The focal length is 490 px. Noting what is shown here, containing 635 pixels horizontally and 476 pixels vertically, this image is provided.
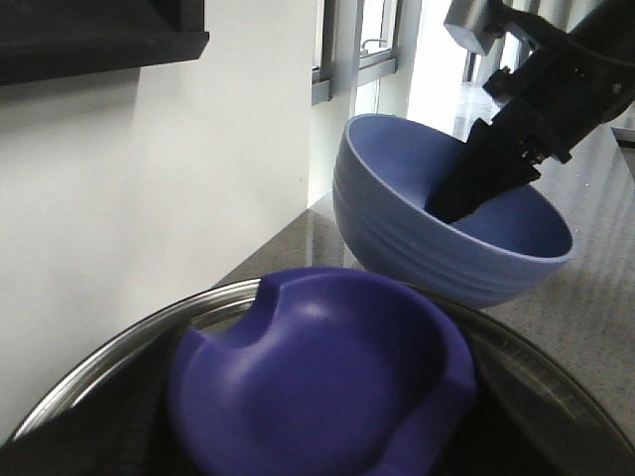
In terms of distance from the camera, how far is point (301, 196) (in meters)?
0.839

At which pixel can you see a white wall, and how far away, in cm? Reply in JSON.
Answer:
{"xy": [150, 198], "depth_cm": 48.7}

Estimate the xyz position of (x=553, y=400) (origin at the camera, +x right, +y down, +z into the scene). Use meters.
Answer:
(0.068, 0.052, 0.142)

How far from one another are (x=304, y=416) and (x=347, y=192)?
0.204 metres

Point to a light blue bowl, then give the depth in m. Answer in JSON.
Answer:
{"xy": [437, 239], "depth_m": 0.245}

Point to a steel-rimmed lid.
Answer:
[150, 332]

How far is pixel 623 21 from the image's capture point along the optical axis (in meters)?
0.303

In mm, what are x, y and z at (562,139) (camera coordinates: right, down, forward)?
(157, -51, 318)

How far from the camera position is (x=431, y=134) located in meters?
0.352

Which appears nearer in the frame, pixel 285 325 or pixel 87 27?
pixel 285 325

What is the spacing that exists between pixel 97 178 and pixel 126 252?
86 millimetres

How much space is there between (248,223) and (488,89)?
0.415 metres

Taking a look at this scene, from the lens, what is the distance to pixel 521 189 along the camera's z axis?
0.350 meters

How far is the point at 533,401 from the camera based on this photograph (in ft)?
0.269

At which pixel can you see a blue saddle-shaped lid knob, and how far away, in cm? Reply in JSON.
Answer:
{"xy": [317, 377], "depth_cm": 9.8}

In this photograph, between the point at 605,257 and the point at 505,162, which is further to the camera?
the point at 605,257

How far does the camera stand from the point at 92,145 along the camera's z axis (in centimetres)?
40.7

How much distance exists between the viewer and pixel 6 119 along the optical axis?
1.100ft

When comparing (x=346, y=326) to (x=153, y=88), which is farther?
(x=153, y=88)

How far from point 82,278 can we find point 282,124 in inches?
14.76

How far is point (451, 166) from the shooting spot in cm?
36.1
